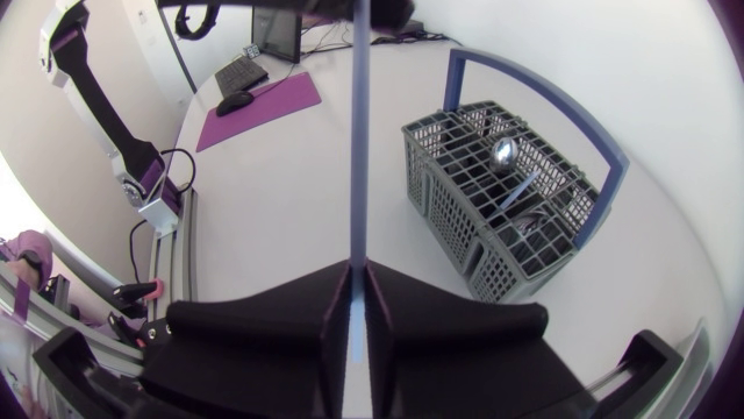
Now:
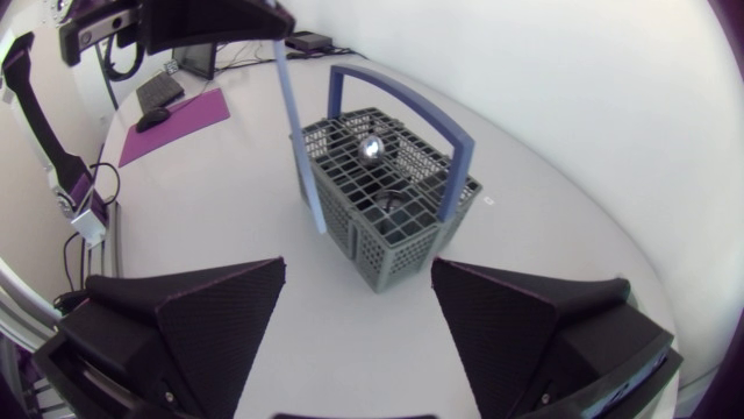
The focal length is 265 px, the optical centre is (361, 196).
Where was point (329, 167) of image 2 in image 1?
[453, 170]
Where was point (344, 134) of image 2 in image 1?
[466, 131]
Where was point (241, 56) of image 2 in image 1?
[327, 40]
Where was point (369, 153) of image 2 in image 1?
[499, 157]
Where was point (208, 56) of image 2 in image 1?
[292, 40]
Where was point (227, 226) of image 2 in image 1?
[320, 225]
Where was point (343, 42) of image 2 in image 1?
[435, 27]
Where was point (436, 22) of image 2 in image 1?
[535, 9]
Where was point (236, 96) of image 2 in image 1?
[324, 80]
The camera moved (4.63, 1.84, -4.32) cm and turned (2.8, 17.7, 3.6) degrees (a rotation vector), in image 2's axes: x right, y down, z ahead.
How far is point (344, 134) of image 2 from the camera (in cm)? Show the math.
In image 1: (466, 131)
Lens distortion: too large to triangulate
Depth ≈ 34.1 cm
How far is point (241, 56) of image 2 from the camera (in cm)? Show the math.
In image 1: (327, 40)
Lens distortion: too large to triangulate
Depth ≈ 99.1 cm
